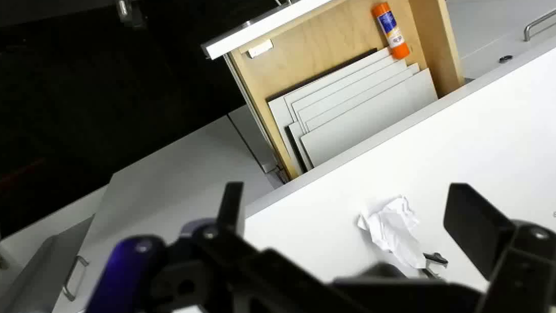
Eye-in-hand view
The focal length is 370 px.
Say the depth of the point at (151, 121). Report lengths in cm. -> 126.1 centimeters.
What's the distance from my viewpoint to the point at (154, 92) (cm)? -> 123.3 centimeters.
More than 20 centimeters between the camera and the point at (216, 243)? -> No.
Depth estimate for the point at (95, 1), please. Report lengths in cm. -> 46.5 centimeters.
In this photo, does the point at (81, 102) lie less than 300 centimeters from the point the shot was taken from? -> Yes.
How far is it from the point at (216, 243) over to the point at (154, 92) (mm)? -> 1213 millimeters.
